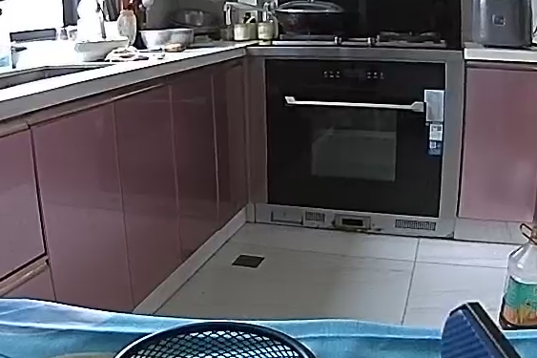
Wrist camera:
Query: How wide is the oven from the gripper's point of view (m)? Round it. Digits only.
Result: 0.8
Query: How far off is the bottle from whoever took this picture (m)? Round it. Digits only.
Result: 1.5
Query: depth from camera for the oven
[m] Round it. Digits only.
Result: 2.4
